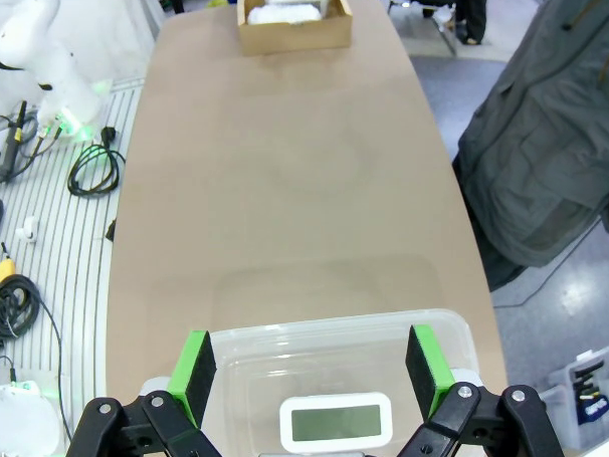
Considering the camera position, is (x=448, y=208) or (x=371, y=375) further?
(x=448, y=208)

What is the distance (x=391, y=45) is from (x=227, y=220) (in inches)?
22.12

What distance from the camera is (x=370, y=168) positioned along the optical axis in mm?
614

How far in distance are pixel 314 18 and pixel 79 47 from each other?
1.646 metres

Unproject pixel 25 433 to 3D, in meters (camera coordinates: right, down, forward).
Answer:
(-0.505, 0.367, 0.441)

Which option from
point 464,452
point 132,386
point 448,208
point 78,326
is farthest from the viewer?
point 78,326

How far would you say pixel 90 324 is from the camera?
63.3 centimetres

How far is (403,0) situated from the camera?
5.886 feet

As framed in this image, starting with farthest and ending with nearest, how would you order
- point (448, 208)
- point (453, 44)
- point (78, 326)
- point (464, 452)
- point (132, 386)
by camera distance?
point (453, 44), point (78, 326), point (448, 208), point (132, 386), point (464, 452)

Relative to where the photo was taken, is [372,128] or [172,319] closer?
[172,319]

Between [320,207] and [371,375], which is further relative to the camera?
[320,207]

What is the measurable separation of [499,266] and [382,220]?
37.3 cm

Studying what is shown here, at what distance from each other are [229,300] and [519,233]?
53.7cm

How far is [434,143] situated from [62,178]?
2.865ft

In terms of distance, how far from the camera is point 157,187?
608 millimetres

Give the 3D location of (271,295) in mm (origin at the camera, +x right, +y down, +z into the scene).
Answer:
(-47, 97, 522)

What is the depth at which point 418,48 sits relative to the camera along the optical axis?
2.105 m

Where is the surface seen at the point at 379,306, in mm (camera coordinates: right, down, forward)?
(108, 113, 512)

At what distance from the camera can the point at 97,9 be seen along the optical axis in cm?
142.2

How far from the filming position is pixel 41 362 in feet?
1.938

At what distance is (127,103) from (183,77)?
0.272 metres

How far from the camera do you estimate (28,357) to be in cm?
59.4

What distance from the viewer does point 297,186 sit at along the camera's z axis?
0.601 m
